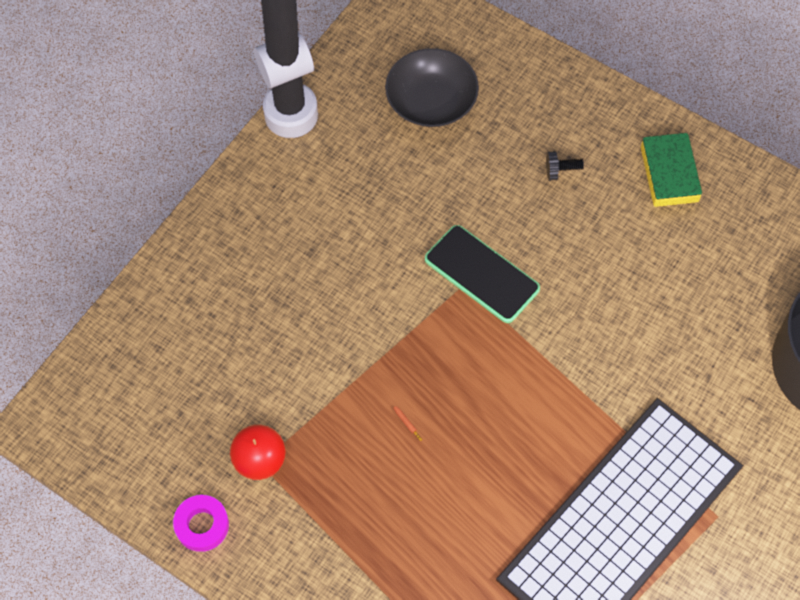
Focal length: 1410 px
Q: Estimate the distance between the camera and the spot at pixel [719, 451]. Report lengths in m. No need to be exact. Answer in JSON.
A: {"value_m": 1.7}
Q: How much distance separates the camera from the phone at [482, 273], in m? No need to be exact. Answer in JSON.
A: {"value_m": 1.8}
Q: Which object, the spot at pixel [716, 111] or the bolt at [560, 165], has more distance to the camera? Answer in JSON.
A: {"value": "spot at pixel [716, 111]"}
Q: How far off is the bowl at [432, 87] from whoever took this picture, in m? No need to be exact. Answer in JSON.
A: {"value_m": 1.9}
